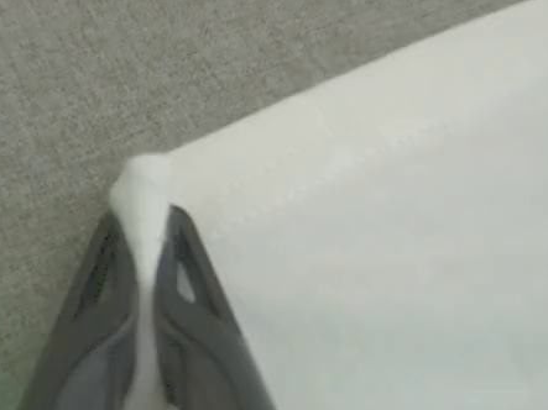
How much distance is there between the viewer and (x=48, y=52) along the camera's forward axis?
0.100 metres

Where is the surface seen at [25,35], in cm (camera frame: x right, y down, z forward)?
(-4.3, -3.0, 10.0)

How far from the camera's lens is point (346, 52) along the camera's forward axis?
0.117 meters

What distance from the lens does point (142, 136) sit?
98 millimetres

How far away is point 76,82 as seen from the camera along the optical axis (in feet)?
0.324

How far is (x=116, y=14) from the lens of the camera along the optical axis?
0.106m

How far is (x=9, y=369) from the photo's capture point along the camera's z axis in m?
0.080

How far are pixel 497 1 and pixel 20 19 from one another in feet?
0.302

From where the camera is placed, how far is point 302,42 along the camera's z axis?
4.50 inches

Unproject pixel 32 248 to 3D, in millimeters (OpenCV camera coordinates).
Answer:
(-36, 7, 87)

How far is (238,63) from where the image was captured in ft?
0.357

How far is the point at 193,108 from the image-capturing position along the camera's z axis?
10.3cm

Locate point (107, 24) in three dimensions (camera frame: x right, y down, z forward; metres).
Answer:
(-0.030, -0.033, 0.105)
